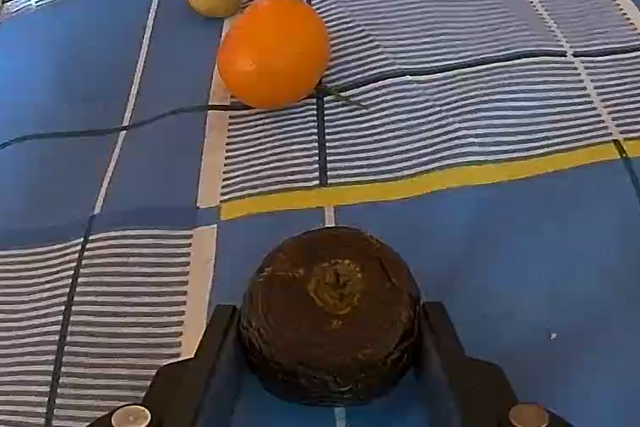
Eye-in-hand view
Please report the distance between the lens and the orange seen at (274,50). Report lengths in mm. Reply in plain English. The camera's distance to the orange seen at (274,50) comes out to 167 millimeters.
Tell me the width of the orange seen at (274,50) in the real world. Report lengths in mm. Reply in plain English. The real-world width of the orange seen at (274,50) is close to 40 millimeters.
Do you know how wide the dark brown wrinkled round fruit is? Report lengths in mm. Reply in plain English. For the dark brown wrinkled round fruit, the width is 38 millimeters.
In this picture, how far from the camera is the dark brown wrinkled round fruit? Report lengths in mm. Reply in plain English. In this image, the depth of the dark brown wrinkled round fruit is roughly 108 millimeters.
